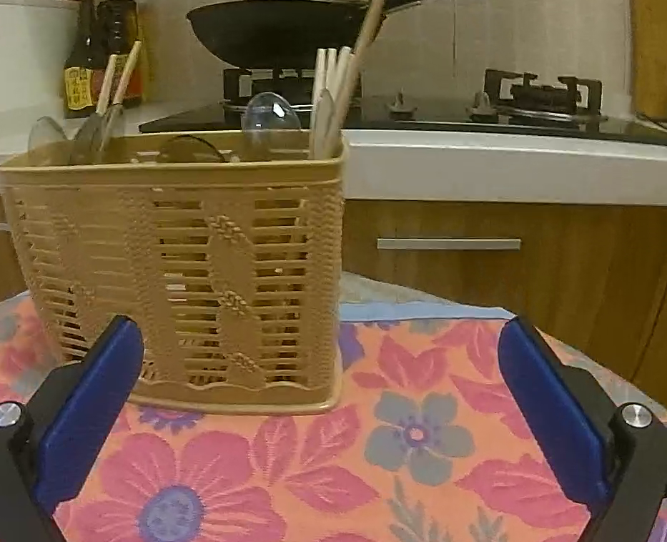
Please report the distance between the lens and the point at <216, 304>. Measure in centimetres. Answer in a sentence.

The depth of the point at <216, 304> is 21.3 cm.

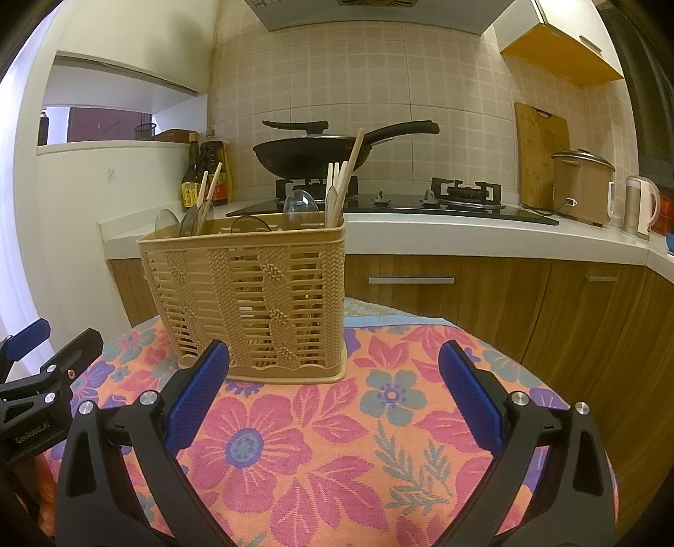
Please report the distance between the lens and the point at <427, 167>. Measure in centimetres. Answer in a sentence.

The depth of the point at <427, 167> is 87.4 cm.

